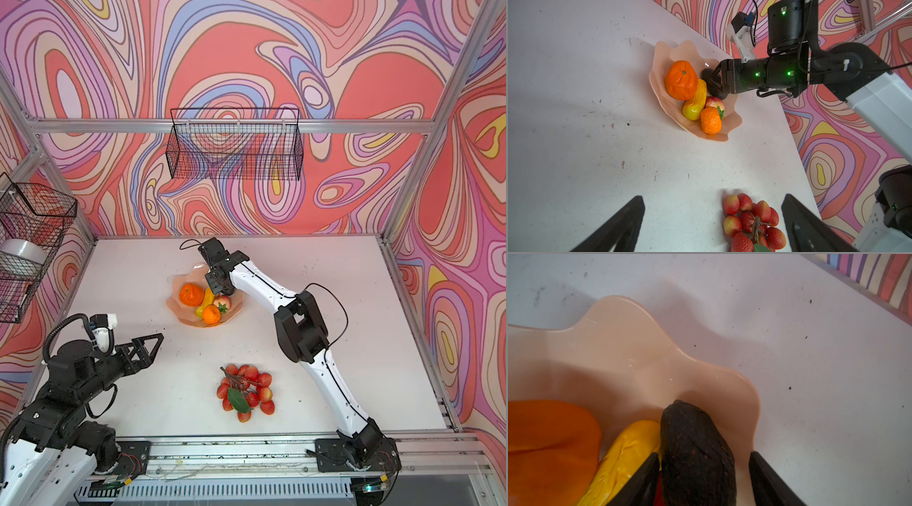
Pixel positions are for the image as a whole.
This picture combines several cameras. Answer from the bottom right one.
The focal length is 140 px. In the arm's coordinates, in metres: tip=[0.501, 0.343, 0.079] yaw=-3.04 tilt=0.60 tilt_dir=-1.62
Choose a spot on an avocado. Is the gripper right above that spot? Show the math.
Avocado: pixel (693, 445)
Going straight down, the gripper lands at: (702, 459)
Offset right in the picture ≈ -0.006 m
Offset up in the picture ≈ 0.011 m
Picture right, in the arm's axes = (cos(yaw), sin(yaw)) = (cos(-3.04), sin(-3.04)) = (-0.995, -0.101)
Picture up, in the arm's axes = (-sin(yaw), cos(yaw)) = (0.101, -0.995)
Move = offset right × picture right + offset up × picture up = -0.006 × (-0.995, -0.101) + 0.011 × (0.101, -0.995) = (0.007, -0.010) m
New position = tip + move = (0.501, 0.343) + (0.007, -0.010) = (0.508, 0.333) m
Length of the move = √(0.007² + (-0.010)²) = 0.012 m
Lined up (within 0.02 m)? 0.012 < 0.02, so yes
